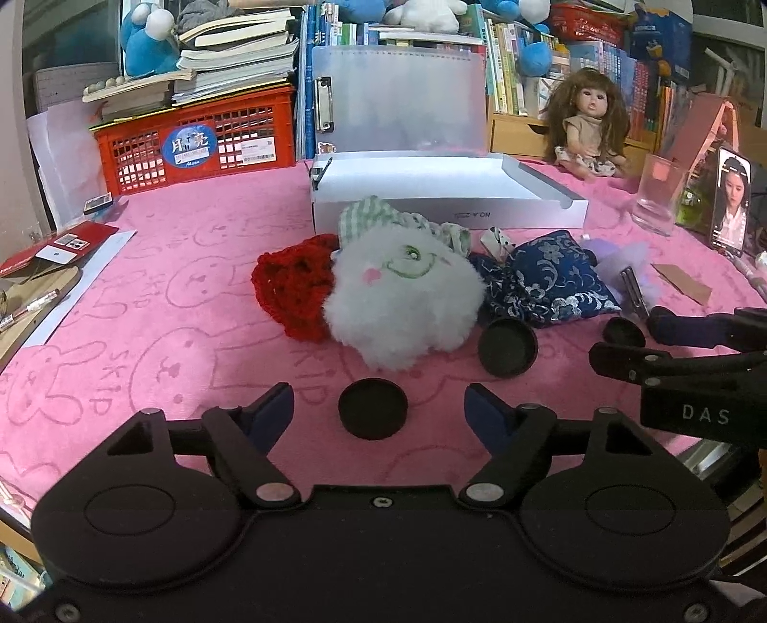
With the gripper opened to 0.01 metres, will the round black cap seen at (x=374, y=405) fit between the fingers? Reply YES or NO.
NO

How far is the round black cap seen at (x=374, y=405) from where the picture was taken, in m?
0.17

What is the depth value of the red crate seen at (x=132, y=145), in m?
0.48

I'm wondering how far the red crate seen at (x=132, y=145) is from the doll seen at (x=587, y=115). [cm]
85

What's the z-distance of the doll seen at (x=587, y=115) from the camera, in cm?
54

